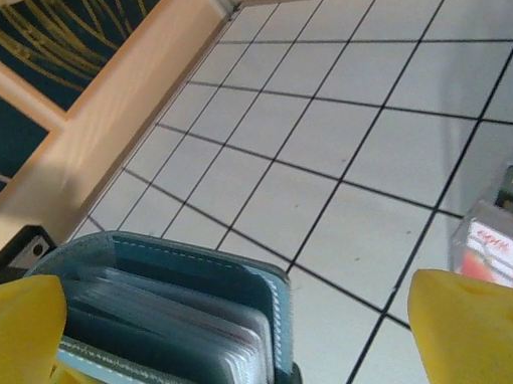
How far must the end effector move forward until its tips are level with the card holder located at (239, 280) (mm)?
Roughly 14 millimetres.
